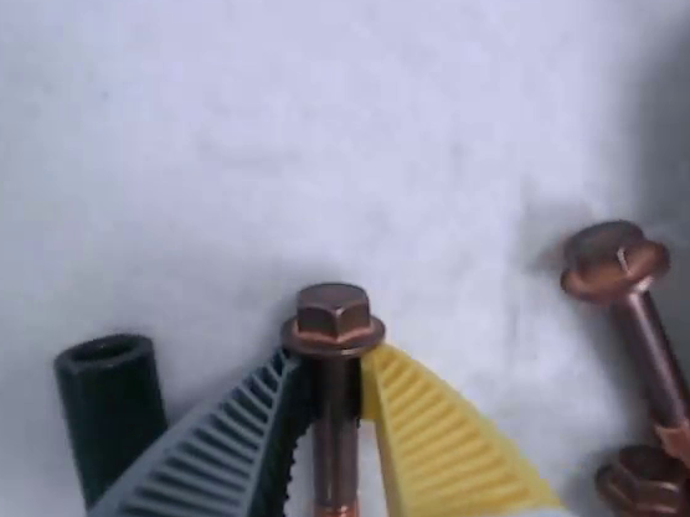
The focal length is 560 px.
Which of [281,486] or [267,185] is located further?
[267,185]

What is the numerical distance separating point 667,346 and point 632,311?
0.040 ft

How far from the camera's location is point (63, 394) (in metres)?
0.118

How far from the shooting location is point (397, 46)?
0.121 metres

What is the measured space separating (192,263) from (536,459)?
3.66 inches

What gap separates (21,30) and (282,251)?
0.236ft

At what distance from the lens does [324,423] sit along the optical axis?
0.385ft

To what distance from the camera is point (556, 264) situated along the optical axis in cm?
12.6

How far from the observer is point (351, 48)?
121 mm

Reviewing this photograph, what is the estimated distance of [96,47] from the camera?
12.2 cm

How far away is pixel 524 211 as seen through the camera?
4.92 inches

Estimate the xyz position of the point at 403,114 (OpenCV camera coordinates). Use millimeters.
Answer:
(13, -32, 123)

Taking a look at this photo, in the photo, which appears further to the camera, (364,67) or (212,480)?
(364,67)

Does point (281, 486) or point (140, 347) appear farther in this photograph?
point (140, 347)

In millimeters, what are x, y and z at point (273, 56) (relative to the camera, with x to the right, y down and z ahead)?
(-15, -44, 122)

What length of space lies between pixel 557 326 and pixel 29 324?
4.76 inches

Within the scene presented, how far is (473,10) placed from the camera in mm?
120
